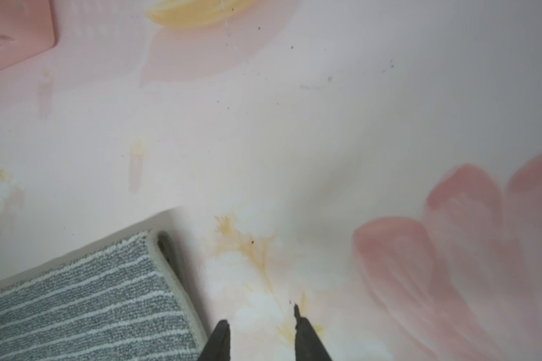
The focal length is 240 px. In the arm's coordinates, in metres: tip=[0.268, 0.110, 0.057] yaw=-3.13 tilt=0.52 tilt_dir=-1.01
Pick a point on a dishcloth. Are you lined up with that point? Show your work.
Dishcloth: pixel (88, 338)
Going straight down, the gripper lands at: (284, 288)
Error right in the picture ≈ -0.152 m
Error up in the picture ≈ -0.051 m
Picture right, in the arm's axes = (cos(yaw), sin(yaw)) = (cos(-3.13), sin(-3.13)) = (-1.000, -0.012)
Picture up, in the arm's axes = (-sin(yaw), cos(yaw)) = (0.012, -1.000)
Move = error right × picture right + error up × picture up = -0.152 × (-1.000, -0.012) + (-0.051) × (0.012, -1.000) = (0.151, 0.053) m
Goal = tip + move = (0.268, 0.110) + (0.151, 0.053) = (0.419, 0.163) m
Distance to move = √(0.151² + 0.053²) = 0.160 m
Lined up (within 0.02 m)? 0.160 ≥ 0.02, so no
